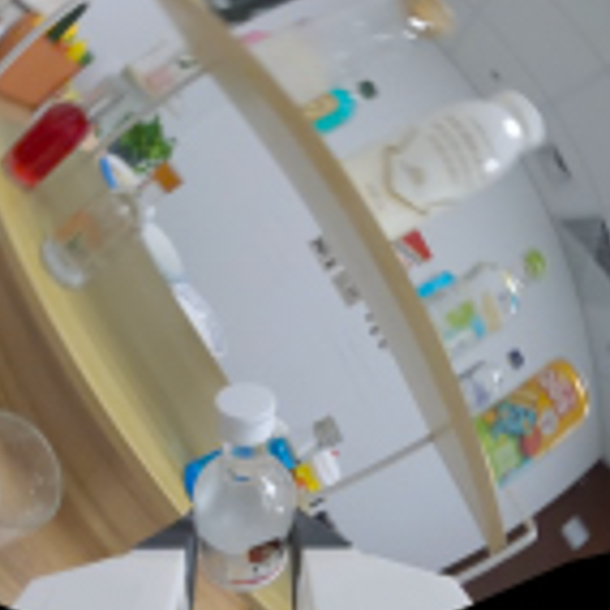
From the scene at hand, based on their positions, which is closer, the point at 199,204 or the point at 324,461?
the point at 324,461

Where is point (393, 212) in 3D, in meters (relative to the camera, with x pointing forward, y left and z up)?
(0.183, -0.046, 0.047)

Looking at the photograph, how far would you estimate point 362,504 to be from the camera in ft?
7.151

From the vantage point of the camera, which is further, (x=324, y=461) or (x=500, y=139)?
(x=324, y=461)

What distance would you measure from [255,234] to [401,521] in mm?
2089

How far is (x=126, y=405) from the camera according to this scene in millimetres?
198

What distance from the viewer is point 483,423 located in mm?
217

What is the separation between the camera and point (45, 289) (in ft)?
0.586

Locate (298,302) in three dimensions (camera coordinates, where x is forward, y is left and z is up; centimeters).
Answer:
(202.3, 3.2, 1.2)

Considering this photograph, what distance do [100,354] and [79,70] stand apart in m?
0.702

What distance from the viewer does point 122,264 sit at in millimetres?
294

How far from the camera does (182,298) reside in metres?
0.620

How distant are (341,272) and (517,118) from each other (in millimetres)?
1830

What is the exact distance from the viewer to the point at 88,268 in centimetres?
19.8

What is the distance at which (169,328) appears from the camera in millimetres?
314

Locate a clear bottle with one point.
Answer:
(247, 496)

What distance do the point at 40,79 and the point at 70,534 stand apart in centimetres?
78.1
